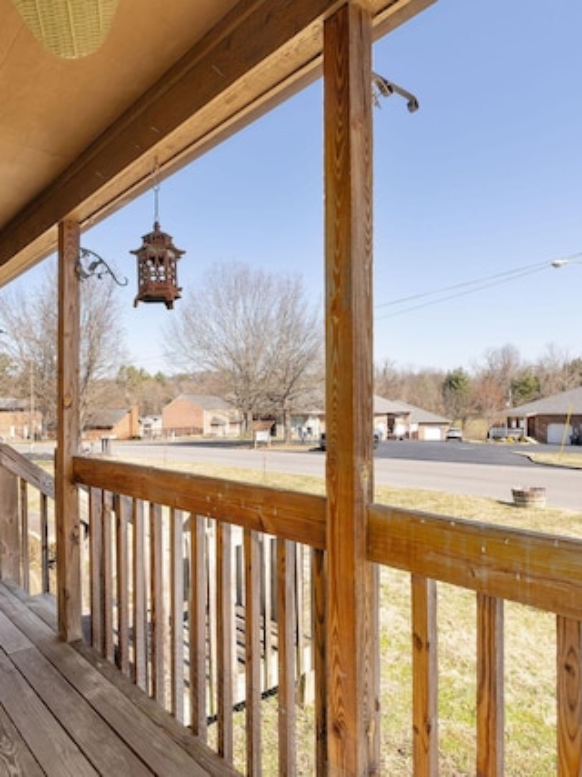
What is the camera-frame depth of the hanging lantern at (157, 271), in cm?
218.9
